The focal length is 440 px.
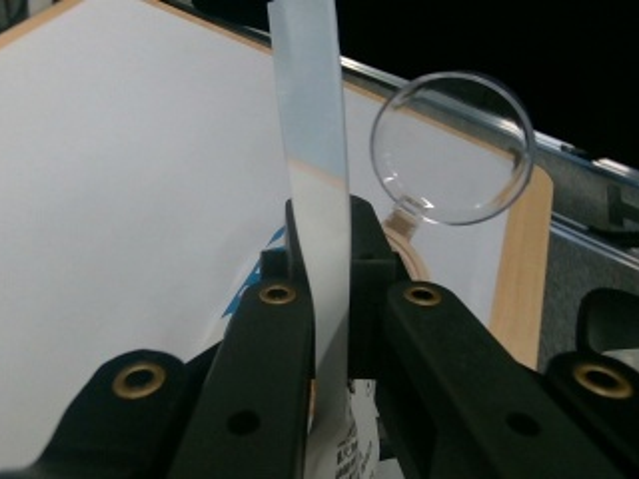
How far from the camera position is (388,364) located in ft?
0.26

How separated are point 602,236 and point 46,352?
4.774 ft

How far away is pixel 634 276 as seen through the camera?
4.253ft

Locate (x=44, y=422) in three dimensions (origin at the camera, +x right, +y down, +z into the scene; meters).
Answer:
(-0.158, 0.105, 0.238)

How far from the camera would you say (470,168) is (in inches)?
8.86

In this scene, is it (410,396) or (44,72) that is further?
(44,72)

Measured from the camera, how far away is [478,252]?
384mm

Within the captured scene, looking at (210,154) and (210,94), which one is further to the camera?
(210,94)

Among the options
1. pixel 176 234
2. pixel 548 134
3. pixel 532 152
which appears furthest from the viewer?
pixel 548 134

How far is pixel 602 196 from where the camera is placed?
1444 millimetres

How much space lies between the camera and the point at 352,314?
88 millimetres

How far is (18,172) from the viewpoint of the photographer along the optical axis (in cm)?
32.5

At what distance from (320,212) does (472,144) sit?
6.19 inches

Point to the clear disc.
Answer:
[454,150]

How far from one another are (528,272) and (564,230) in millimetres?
1065

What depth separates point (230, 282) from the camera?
0.32 meters

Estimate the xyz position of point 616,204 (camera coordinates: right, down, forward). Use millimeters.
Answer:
(949, -112, 1436)

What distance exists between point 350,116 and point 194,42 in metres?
0.19
